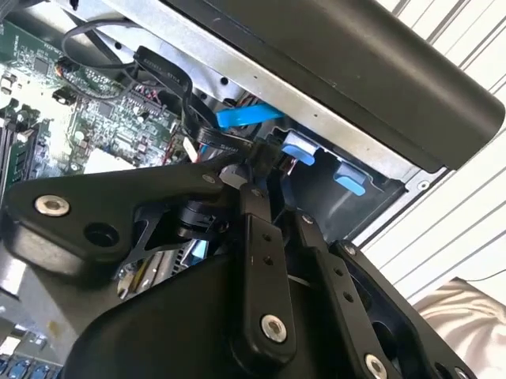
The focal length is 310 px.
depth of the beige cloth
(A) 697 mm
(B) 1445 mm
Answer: A
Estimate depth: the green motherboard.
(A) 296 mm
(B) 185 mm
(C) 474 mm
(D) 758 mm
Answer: A
